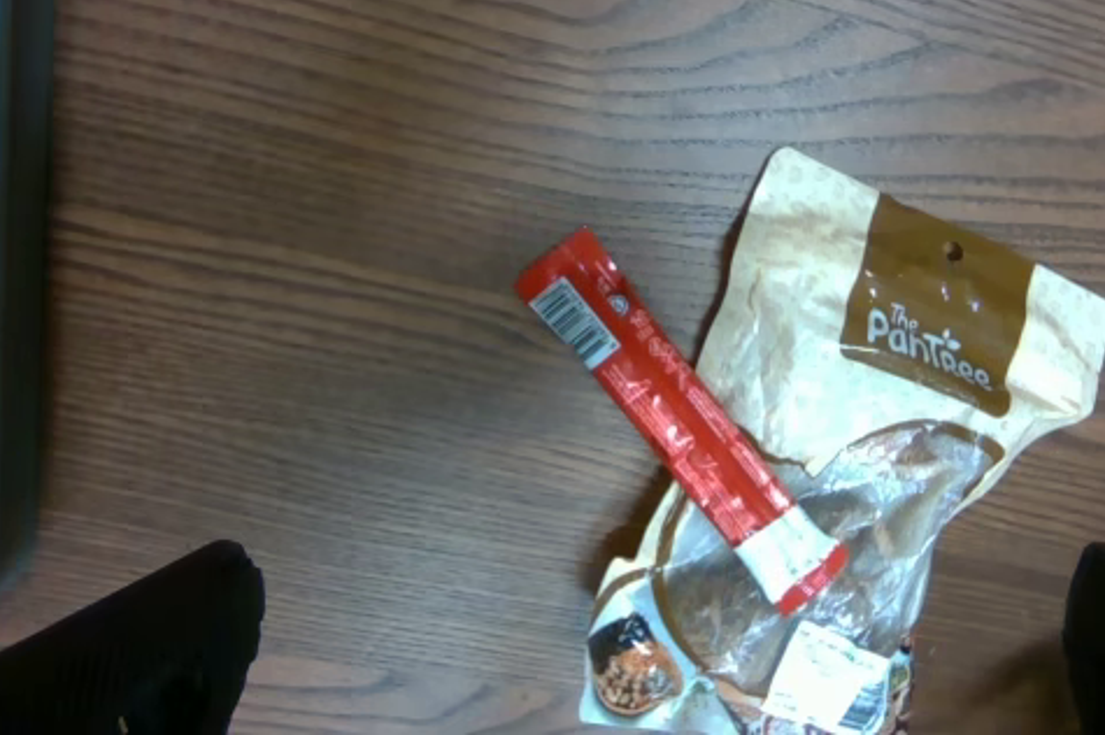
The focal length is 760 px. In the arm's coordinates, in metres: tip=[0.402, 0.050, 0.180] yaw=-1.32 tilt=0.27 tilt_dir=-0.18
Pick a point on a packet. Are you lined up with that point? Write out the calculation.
Packet: at (906, 350)
Spot straight below the gripper: (593, 310)
Gap right in the image ≈ 0.107 m
Gap up in the image ≈ -0.011 m
Image right, in the arm's axes = (cos(yaw), sin(yaw)) = (cos(-1.32), sin(-1.32)) = (0.248, -0.969)
Image up, in the arm's axes = (-sin(yaw), cos(yaw)) = (0.969, 0.248)
Move = gap right × image right + gap up × image up = 0.107 × (0.248, -0.969) + (-0.011) × (0.969, 0.248) = (0.016, -0.106) m
Goal = tip + move = (0.402, 0.050) + (0.016, -0.106) = (0.418, -0.056) m
Length of the move = √(0.016² + (-0.106)²) = 0.107 m
Lined up (within 0.02 m)? 0.107 ≥ 0.02, so no
